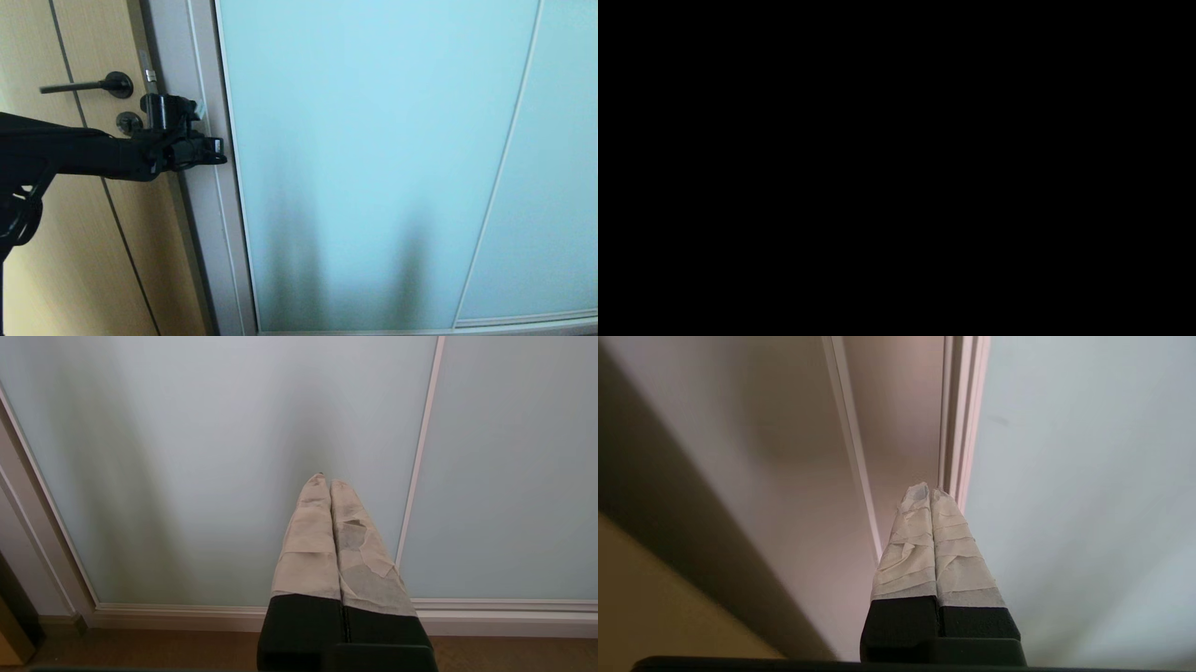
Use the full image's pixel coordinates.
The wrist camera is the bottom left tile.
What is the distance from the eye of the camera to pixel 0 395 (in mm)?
555

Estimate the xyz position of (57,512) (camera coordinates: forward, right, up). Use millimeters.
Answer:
(692, -526, -19)

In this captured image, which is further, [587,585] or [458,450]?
[587,585]

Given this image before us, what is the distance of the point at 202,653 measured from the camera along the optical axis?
0.87m

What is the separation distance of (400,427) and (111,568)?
2.534ft

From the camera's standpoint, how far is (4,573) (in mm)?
743

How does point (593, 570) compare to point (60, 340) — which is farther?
point (593, 570)

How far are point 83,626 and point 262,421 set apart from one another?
0.80 meters

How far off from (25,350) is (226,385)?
343 mm

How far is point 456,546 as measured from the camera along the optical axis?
79.2cm

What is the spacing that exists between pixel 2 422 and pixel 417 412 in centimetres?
75.6

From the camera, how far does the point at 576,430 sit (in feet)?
2.12

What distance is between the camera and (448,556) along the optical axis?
31.73 inches

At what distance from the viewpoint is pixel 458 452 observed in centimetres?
66.7

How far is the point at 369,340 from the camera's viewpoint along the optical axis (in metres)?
0.56

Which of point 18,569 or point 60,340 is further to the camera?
point 18,569

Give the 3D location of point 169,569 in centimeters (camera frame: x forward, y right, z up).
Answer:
(81.7, -32.8, -16.6)
